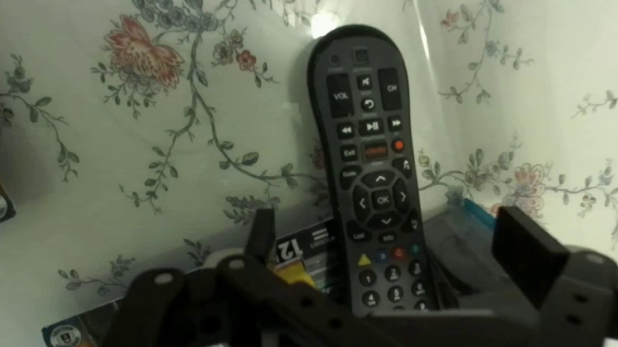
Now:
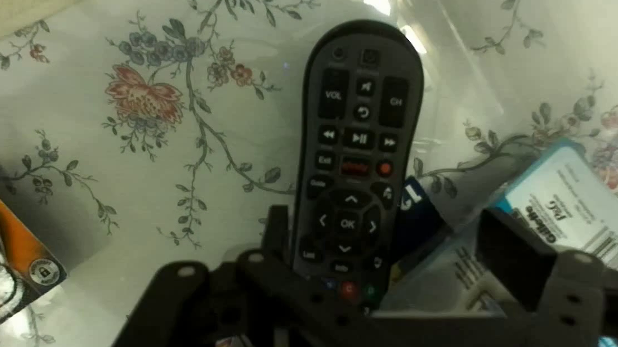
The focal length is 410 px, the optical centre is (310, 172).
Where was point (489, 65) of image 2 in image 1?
[448, 109]
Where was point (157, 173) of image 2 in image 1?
[136, 131]
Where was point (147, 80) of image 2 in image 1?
[152, 38]
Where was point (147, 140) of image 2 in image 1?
[135, 96]
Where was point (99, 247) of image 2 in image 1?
[48, 193]
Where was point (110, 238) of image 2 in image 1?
[65, 186]
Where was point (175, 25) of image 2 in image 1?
out of view
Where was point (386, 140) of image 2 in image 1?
moved
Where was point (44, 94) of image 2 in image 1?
[34, 21]
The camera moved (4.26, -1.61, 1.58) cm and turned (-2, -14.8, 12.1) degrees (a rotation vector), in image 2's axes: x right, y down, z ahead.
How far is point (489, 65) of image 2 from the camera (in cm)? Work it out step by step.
Same point in image 1: (448, 109)
Lens distortion: small
Without the rotation = (448, 109) rotated by (2, 14.8, -12.1) degrees = (560, 41)
Disparity in x = 560 - 489 = 71 px
Pixels from centre = 560 - 310 = 250 px
Depth = (focal length · move right - pixels from centre · move ahead) / disparity = (410 · 4.26 - 250 · 1.58) / 71 = (1746.6 - 395) / 71 = 1351.6 / 71 = 19.0 cm
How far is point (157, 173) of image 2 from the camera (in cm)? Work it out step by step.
Same point in image 1: (136, 131)
Lens distortion: small
Without the rotation = (136, 131) rotated by (2, 14.8, -12.1) degrees = (244, 144)
Disparity in x = 244 - 157 = 87 px
Pixels from centre = 244 - 310 = -66 px
Depth = (focal length · move right - pixels from centre · move ahead) / disparity = (410 · 4.26 - (-66) · 1.58) / 87 = (1746.6 - (-104.28)) / 87 = 1850.88 / 87 = 21.3 cm
